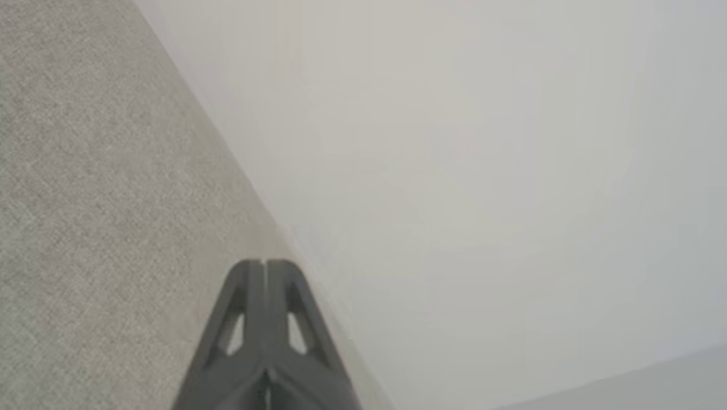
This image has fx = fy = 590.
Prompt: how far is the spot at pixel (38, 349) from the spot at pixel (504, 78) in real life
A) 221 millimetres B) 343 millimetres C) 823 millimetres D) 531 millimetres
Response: D

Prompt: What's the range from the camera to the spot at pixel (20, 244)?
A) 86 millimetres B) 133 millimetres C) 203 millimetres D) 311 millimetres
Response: C

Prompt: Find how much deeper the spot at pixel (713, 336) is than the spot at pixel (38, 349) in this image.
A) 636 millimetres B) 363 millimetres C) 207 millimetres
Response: A

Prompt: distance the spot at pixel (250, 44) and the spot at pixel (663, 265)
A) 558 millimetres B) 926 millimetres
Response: A

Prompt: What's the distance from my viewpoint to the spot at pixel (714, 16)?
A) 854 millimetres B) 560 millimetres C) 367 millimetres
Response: B

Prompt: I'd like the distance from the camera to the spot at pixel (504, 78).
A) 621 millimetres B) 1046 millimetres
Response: A

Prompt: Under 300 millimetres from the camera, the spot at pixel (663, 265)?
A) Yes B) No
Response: B

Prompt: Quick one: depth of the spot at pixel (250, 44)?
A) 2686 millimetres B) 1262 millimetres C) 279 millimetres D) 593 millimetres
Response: D

